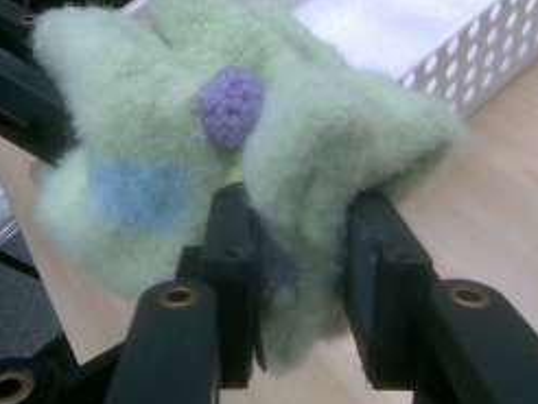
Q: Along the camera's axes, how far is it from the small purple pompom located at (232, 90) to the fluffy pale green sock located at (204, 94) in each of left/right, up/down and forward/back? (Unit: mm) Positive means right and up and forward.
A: (-6, -1, +1)
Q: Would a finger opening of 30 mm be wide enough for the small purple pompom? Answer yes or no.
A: Yes.
